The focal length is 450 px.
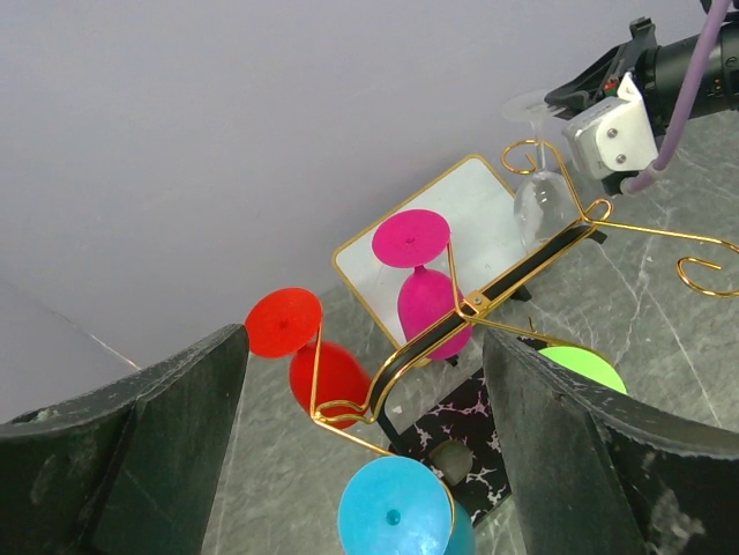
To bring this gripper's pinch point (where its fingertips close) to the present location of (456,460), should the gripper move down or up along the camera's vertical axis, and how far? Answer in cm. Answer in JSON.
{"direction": "down", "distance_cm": 20.5}

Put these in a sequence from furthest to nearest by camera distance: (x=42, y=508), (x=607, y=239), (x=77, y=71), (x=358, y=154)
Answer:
(x=607, y=239)
(x=358, y=154)
(x=77, y=71)
(x=42, y=508)

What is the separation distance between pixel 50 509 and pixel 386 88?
2.074ft

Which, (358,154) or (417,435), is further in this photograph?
(358,154)

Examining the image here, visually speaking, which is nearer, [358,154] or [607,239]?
[358,154]

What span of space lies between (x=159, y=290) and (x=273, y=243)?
0.19 meters

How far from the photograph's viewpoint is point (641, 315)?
2.046 feet

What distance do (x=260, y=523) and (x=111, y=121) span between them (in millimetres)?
535

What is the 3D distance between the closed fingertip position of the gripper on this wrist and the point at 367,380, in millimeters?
384

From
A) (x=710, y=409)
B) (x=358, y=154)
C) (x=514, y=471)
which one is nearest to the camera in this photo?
(x=514, y=471)

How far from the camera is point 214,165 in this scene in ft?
1.95

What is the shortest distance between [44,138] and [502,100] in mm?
617

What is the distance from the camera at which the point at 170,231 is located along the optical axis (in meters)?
0.63

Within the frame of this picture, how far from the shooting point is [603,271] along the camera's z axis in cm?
68.3

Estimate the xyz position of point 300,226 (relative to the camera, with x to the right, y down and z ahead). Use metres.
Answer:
(-0.106, -0.085, 0.712)

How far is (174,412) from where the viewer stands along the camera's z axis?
3.83 inches

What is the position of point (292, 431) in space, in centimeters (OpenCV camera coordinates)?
(-11.2, 22.4, 67.0)

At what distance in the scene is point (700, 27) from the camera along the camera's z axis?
2.428 feet

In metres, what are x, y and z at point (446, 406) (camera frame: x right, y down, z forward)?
(0.105, 0.169, 0.607)

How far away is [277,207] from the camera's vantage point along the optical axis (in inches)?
26.55

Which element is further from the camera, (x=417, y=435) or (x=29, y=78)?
(x=417, y=435)

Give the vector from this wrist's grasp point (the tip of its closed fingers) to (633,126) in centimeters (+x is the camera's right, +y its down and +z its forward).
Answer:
(16.9, -11.8, 13.9)

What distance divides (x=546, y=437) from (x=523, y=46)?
2.283ft

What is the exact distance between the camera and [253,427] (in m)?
0.69

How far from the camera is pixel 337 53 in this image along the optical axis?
561mm

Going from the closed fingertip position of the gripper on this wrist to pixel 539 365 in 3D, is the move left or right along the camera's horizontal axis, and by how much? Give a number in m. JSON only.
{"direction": "right", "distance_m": 0.040}

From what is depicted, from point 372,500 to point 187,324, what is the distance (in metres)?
0.55
